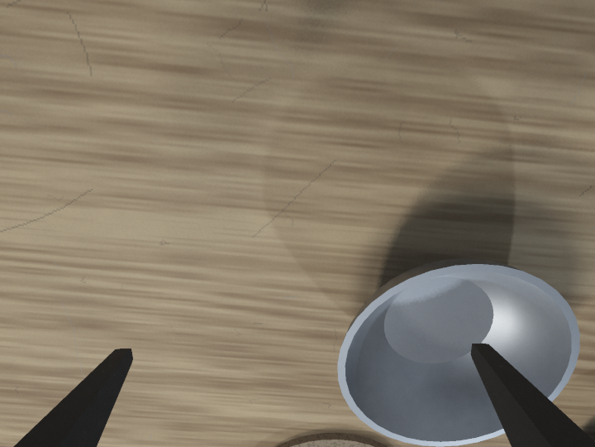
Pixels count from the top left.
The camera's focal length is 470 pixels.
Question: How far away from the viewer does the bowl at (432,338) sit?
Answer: 20.9 centimetres.

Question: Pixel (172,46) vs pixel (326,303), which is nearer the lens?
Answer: Pixel (172,46).

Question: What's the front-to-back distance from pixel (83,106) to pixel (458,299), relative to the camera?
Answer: 3.3 centimetres.

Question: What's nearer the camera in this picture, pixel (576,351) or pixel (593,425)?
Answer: Pixel (576,351).

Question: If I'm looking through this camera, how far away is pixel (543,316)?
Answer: 18.5 centimetres.

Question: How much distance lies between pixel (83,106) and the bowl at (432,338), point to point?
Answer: 17.0 centimetres.

